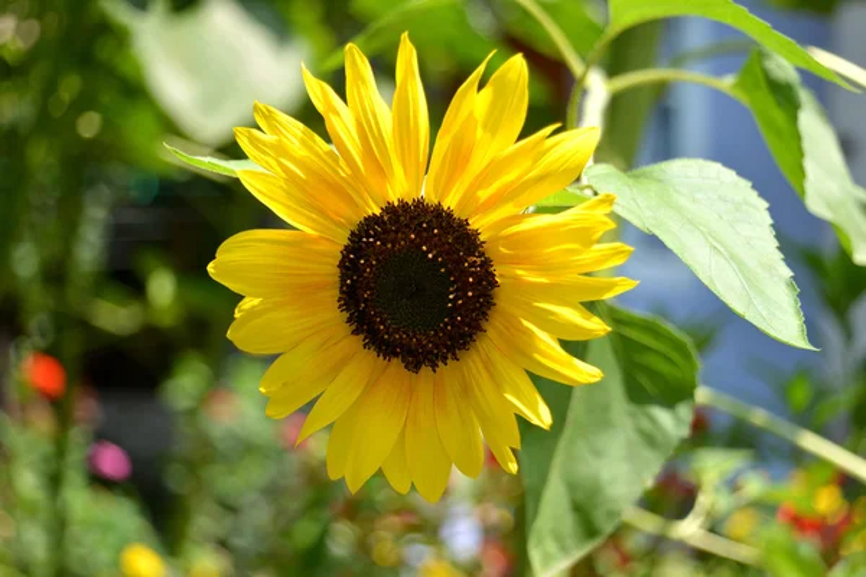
Say the depth of the flower disc florets.
0.456 m
Need the closer of the green leaf near (713, 237) and the thin plant stem near (667, 78) to the camera.
The green leaf
distance the thin plant stem near (667, 78) and the flower disc florets near (416, 283)
0.112 m
i need the depth for the yellow petal near (410, 120)
0.394 m
Tell me the distance from the viewpoint to the surface at (488, 420).
0.406 m
Can you tell how far the surface at (357, 289) is from the camera?
0.432 m
what depth is the surface at (296, 345) at
0.413 m
